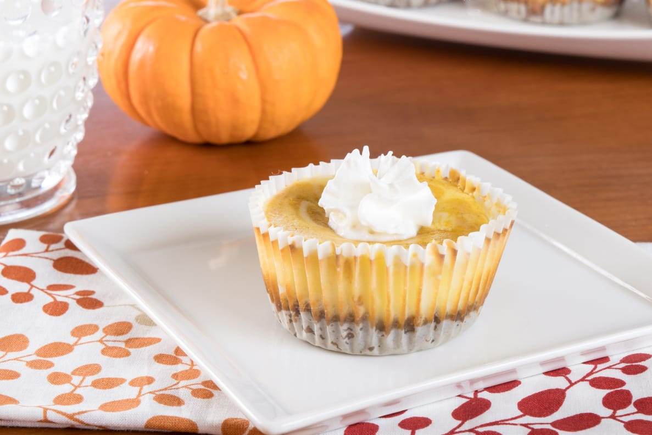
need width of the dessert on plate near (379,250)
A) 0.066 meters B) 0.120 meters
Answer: A
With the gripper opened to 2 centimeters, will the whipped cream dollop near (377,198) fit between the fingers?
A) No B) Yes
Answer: A
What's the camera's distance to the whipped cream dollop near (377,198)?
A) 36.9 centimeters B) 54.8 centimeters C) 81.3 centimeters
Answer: A
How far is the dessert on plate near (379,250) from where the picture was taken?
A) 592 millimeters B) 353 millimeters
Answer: B
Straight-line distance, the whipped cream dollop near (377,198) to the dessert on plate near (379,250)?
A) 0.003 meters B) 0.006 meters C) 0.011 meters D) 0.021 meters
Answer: D
